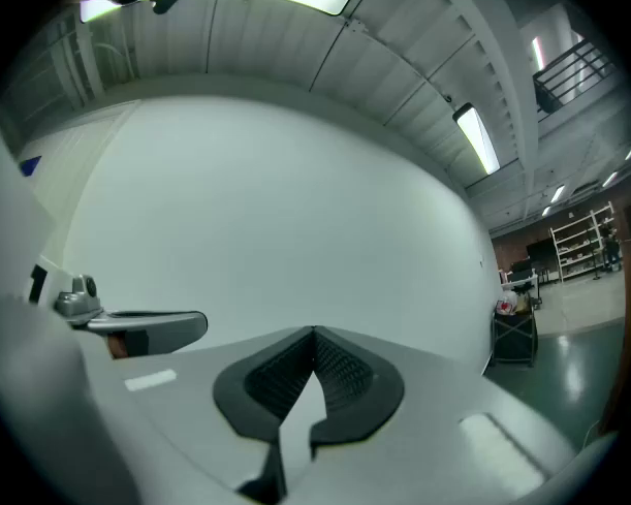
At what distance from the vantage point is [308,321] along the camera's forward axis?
0.434 m

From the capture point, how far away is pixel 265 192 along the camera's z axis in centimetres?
47.4

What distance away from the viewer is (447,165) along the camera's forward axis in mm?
1594

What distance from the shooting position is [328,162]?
2.072 ft

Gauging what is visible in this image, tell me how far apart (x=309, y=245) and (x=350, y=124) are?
2.961 ft

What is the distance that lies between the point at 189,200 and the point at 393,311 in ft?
2.704

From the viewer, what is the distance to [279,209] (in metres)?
0.480

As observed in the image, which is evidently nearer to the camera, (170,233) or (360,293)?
(170,233)

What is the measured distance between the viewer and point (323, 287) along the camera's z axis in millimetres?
481

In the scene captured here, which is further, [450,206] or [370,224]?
[450,206]

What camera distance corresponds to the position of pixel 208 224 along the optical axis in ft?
1.239

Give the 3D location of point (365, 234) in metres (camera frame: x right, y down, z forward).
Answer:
(0.200, -0.071, 0.610)

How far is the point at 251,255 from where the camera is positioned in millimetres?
413

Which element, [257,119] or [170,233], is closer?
[170,233]

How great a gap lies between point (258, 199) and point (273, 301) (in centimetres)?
30.9

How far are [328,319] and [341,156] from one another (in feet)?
2.351

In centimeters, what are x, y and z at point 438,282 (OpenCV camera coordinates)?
(74.7, 18.3, 79.8)

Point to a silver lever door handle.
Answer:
(145, 323)
